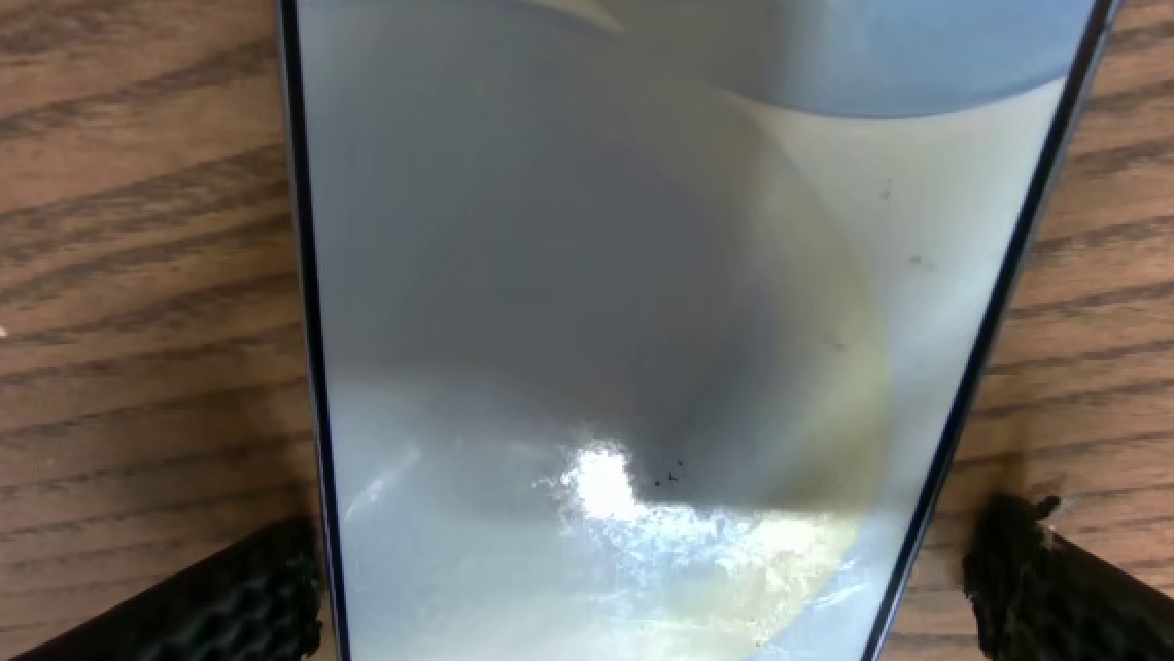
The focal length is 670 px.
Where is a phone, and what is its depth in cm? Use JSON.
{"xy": [676, 165], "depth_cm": 6.8}
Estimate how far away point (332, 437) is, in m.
0.082
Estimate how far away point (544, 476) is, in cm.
8.2
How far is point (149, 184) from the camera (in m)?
0.074
